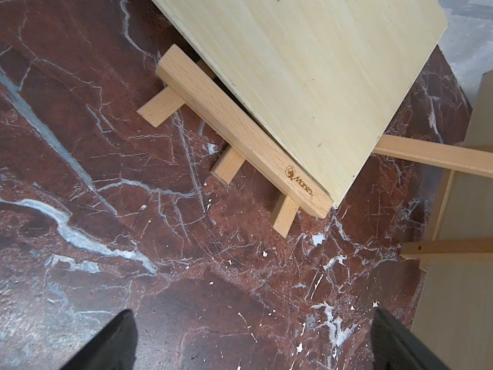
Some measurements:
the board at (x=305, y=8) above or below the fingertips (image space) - above
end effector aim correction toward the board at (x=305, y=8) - right: 5 centimetres / up: 10 centimetres
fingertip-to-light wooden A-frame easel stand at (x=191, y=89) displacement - left: 5 centimetres / up: 4 centimetres / forward: 15 centimetres
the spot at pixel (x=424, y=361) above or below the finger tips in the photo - below
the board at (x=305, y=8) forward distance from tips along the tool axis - 24 centimetres
